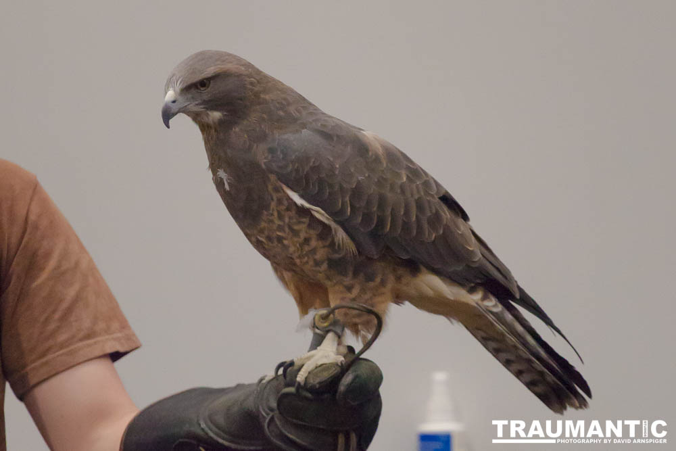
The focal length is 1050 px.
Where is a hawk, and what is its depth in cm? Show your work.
Pixel: (357, 219)
Endpoints: (168, 77), (584, 398)
Size in the image = √((584 - 168)² + (398 - 77)²) = 525 px
True size ≈ 50.0 cm
Distance = focal length × true size / size in the image = 1050 × 50.0 / 525 = 100.0 cm
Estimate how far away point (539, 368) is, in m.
1.03
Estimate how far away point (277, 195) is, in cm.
96.7
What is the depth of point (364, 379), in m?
0.90
